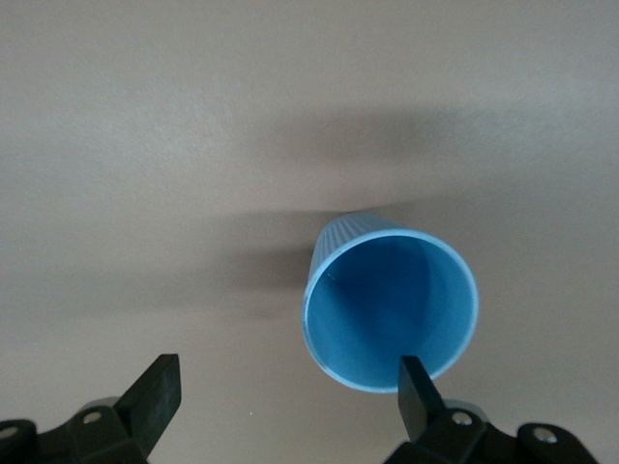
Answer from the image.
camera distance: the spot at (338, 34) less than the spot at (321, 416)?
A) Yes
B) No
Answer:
A)
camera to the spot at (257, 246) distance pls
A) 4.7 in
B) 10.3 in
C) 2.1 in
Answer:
B)
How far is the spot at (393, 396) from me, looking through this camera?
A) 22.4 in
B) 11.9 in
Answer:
B)
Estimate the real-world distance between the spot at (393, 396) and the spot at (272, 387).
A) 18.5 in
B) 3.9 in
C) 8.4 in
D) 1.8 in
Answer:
B)
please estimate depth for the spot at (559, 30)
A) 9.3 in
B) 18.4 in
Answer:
A)
